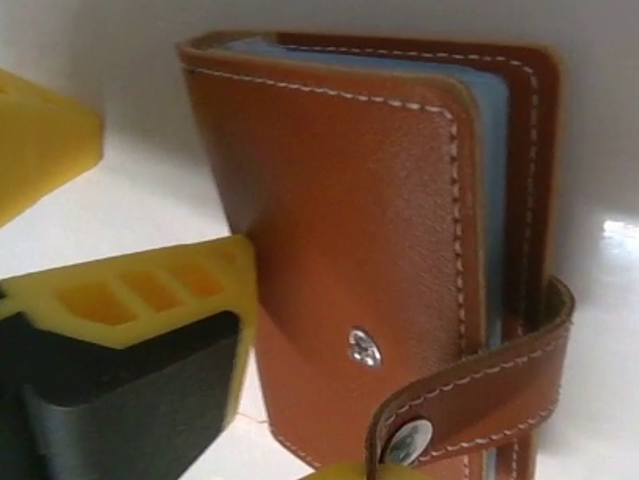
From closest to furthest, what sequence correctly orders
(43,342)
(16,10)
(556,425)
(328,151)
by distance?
(43,342) < (328,151) < (556,425) < (16,10)

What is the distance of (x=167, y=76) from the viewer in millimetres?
149

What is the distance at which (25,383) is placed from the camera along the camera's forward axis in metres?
0.09

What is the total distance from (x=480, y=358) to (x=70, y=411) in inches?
2.42

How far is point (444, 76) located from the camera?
90mm

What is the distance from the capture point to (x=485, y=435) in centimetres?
10.9

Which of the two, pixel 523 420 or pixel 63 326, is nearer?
pixel 63 326

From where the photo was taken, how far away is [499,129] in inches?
3.94

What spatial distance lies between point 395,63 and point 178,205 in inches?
3.20

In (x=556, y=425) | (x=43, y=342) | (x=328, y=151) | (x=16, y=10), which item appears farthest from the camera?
(x=16, y=10)

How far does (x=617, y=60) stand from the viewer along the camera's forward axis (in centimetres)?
9.8

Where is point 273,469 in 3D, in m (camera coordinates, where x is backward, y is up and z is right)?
(-0.211, -0.079, -0.016)

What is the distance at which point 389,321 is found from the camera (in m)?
0.12

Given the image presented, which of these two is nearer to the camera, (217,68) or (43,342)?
(43,342)

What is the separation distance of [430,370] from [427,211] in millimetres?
34

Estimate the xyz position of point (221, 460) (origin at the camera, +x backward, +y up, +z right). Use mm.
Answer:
(-227, -81, -36)

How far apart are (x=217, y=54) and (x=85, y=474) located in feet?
0.26

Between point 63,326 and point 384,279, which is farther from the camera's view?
point 384,279

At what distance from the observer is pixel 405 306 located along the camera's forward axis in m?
0.11

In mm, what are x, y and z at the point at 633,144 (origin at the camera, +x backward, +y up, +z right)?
(-103, 16, 54)

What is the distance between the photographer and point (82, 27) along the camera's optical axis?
155 mm

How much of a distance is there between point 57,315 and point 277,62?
0.06 m
